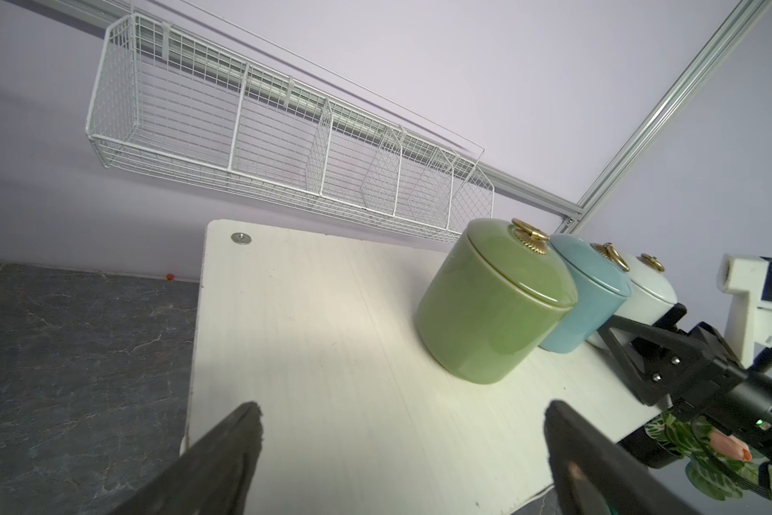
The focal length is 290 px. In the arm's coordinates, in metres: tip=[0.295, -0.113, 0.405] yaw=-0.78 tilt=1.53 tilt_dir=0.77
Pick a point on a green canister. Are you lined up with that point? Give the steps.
Green canister: pixel (493, 308)
Going straight down, the gripper lands at: (347, 487)
Gap right in the image ≈ 0.054 m
Gap up in the image ≈ 0.068 m
Image right, in the arm's axes = (cos(yaw), sin(yaw)) = (cos(-0.78), sin(-0.78)) = (0.711, -0.703)
Image up, in the arm's axes = (-sin(yaw), cos(yaw)) = (0.703, 0.711)
Move = gap right × image right + gap up × image up = 0.054 × (0.711, -0.703) + 0.068 × (0.703, 0.711) = (0.086, 0.010) m
Target = tip + move = (0.295, -0.113) + (0.086, 0.010) = (0.381, -0.103) m
Length of the move = √(0.086² + 0.010²) = 0.087 m
Lined up (within 0.02 m)? 0.087 ≥ 0.02, so no
